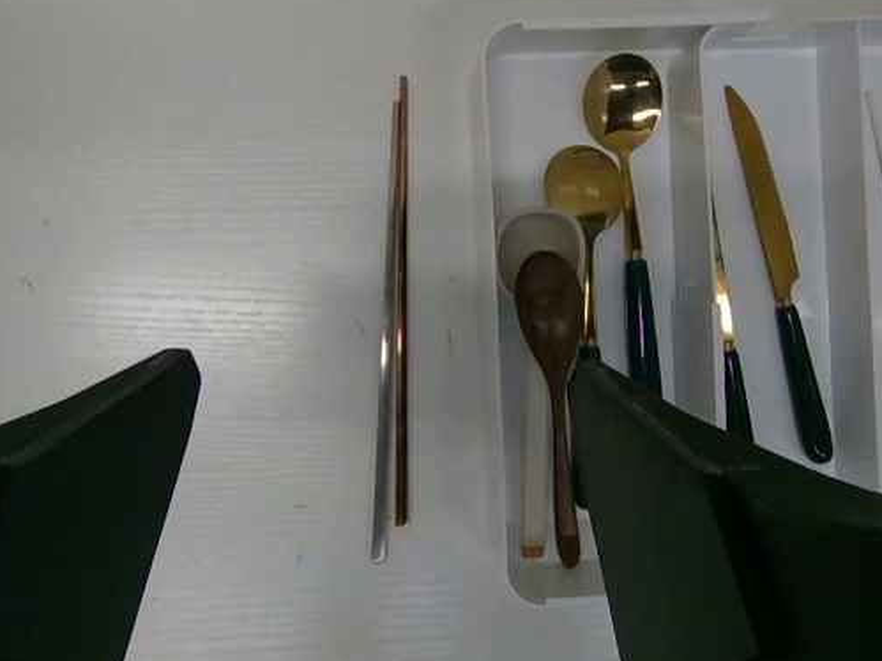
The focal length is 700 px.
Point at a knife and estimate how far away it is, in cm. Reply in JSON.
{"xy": [813, 426], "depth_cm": 34.6}
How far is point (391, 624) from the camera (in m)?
0.356
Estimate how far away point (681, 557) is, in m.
0.090
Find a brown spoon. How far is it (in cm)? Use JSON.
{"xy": [550, 299], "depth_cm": 32.2}
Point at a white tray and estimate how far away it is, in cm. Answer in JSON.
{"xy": [801, 69], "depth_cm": 35.7}
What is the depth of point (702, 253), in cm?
33.2
